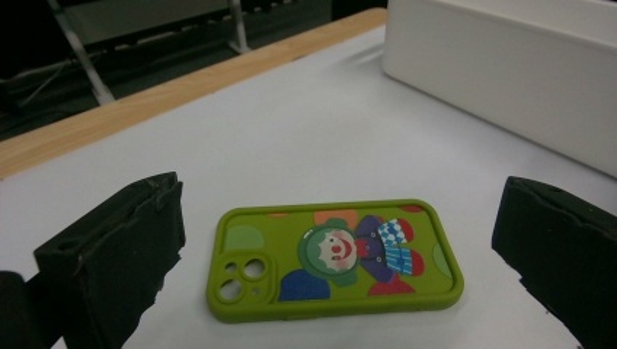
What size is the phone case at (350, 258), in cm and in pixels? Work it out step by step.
Actual span ~ 14.8 cm
Endpoints: (211, 266), (451, 253)
Span in pixels = sqrt((451 - 211)**2 + (266 - 253)**2) = 240 px
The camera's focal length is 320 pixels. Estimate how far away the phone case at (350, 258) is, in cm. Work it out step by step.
Depth = focal length * actual span / span in pixels = 320 * 14.8 / 240 = 19.7 cm
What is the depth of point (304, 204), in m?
0.238
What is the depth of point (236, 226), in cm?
21.2
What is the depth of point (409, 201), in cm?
22.2
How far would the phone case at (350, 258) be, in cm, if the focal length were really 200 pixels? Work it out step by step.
Depth = focal length * actual span / span in pixels = 200 * 14.8 / 240 = 12.3 cm
